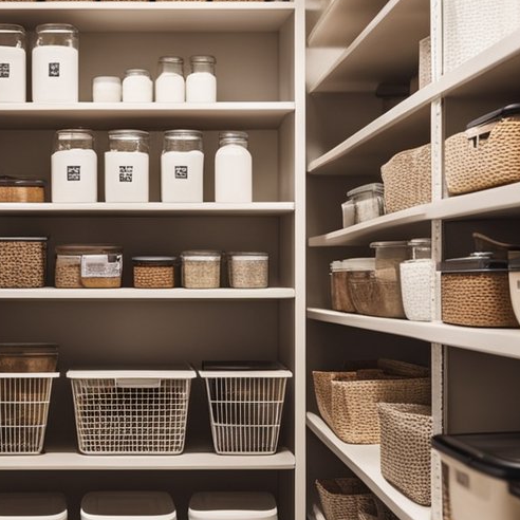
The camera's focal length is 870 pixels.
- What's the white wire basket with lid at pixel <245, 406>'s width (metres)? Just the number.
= 0.24
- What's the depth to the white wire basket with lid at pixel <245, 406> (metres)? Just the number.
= 2.27
